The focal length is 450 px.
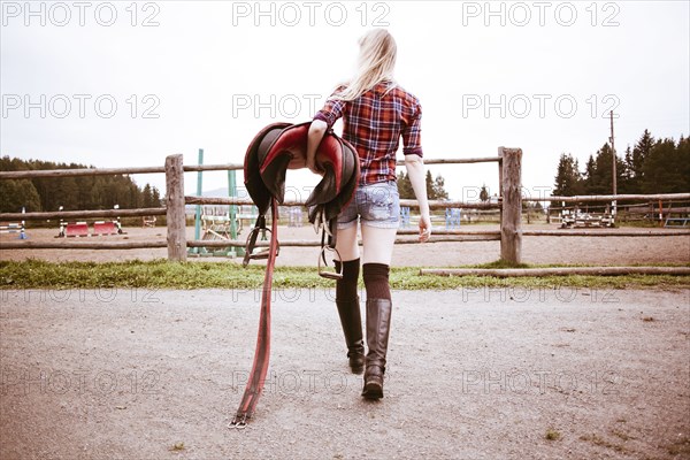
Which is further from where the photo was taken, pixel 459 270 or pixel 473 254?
pixel 473 254

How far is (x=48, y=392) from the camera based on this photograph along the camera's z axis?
2.23 metres

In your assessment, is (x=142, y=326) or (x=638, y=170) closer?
(x=142, y=326)

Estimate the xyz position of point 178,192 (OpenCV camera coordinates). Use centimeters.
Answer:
(-243, -55, 658)

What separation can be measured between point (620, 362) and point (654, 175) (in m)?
66.7

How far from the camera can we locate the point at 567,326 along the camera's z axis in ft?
11.7

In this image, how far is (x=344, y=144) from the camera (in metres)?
2.08

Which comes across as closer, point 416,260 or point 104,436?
point 104,436

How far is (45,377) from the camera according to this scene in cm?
243

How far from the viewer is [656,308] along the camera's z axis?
4.13m

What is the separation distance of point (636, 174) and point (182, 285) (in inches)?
2964

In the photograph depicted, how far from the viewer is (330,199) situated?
6.86 ft

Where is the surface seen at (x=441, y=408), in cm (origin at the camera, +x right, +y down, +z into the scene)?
(44, 82, 206)

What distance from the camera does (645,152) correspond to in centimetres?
6800

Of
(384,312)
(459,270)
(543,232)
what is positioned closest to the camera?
(384,312)

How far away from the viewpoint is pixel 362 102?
2.25 metres

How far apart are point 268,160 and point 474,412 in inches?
57.4

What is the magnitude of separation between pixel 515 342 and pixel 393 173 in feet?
5.36

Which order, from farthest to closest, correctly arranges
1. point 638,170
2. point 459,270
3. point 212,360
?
point 638,170 > point 459,270 > point 212,360

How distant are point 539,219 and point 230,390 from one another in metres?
49.4

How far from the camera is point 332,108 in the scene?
2139mm

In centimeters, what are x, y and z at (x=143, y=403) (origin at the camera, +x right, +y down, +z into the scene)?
(-95, 82, 212)

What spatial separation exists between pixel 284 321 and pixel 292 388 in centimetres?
134
